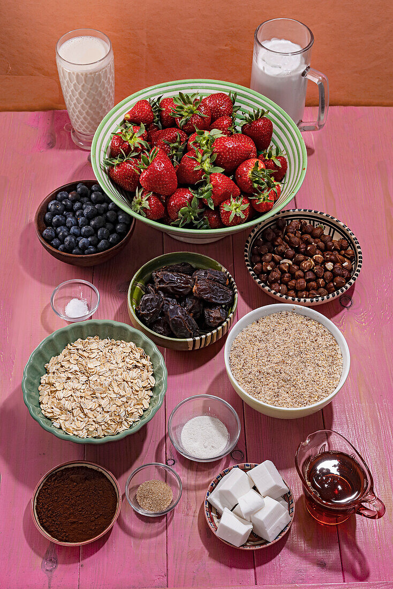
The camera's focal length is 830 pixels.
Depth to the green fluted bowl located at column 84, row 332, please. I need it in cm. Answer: 90.8 centimeters.
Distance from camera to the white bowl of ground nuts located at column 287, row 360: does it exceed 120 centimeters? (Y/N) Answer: N.
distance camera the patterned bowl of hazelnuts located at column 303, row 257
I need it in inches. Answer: 38.2 inches.
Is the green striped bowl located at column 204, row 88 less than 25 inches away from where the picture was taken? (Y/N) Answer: N.
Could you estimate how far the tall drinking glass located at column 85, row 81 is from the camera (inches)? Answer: 41.0 inches.
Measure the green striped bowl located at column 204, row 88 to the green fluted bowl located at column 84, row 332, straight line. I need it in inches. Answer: 13.8 inches.
